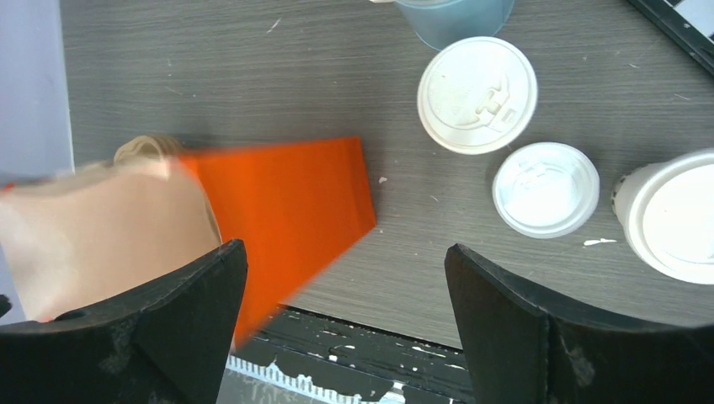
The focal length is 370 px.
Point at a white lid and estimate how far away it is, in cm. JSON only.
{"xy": [476, 98], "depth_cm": 27.7}
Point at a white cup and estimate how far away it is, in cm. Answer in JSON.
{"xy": [663, 194], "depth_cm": 24.0}
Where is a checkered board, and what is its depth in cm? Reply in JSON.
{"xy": [683, 17], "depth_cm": 29.7}
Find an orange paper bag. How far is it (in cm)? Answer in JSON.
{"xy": [286, 189], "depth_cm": 29.3}
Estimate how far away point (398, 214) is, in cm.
43.6
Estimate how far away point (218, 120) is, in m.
0.518
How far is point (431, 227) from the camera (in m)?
0.424
